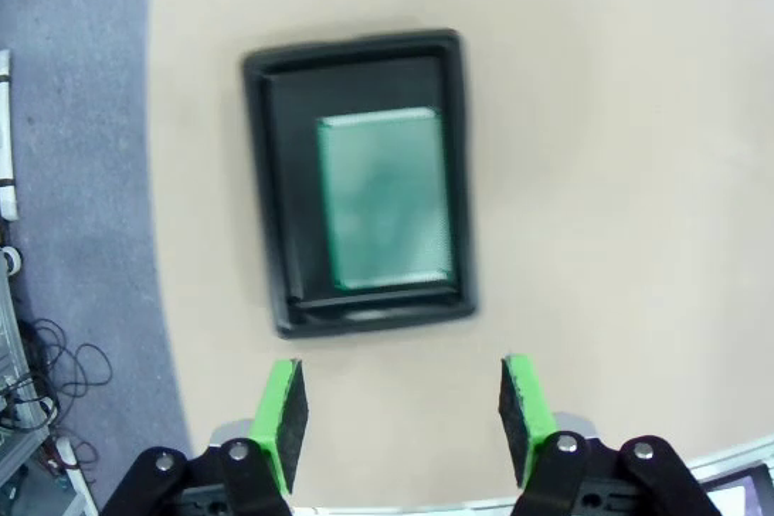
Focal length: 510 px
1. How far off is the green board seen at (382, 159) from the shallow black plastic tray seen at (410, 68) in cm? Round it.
about 6 centimetres
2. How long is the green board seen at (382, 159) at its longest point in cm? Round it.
about 12 centimetres
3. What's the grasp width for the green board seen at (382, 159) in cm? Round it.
about 8 centimetres
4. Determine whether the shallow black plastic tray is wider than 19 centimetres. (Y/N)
N
